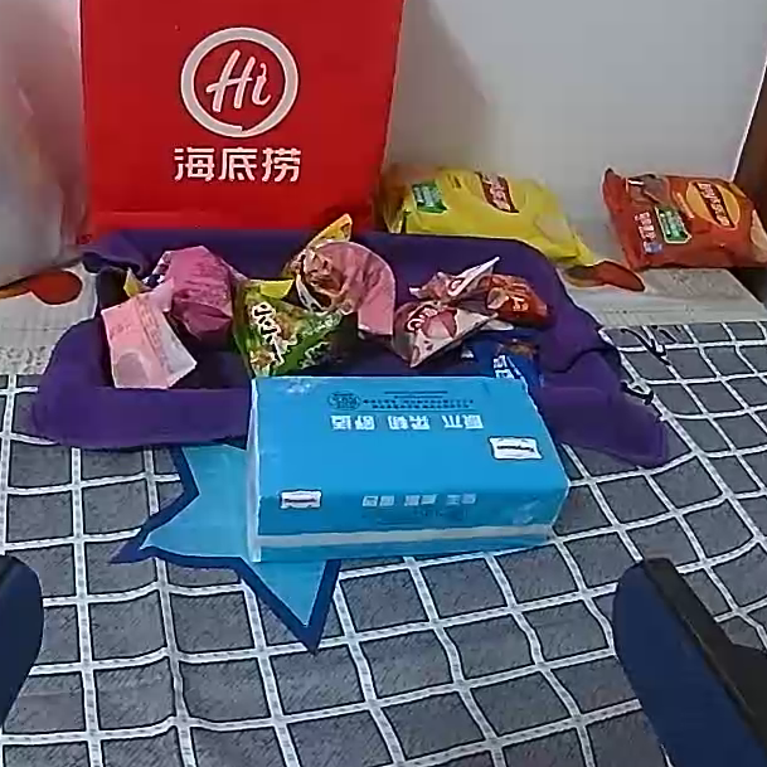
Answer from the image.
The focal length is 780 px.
### What sign is the purple cloth tray near (582, 396)'s horizontal offset from centre if rightward counts as positive, negative or positive?
Options: positive | negative
positive

### To centre the red paper bag near (239, 38) in the photo, should the red paper bag near (239, 38) be slid left or right, as seen from the camera?
Options: right | left
right

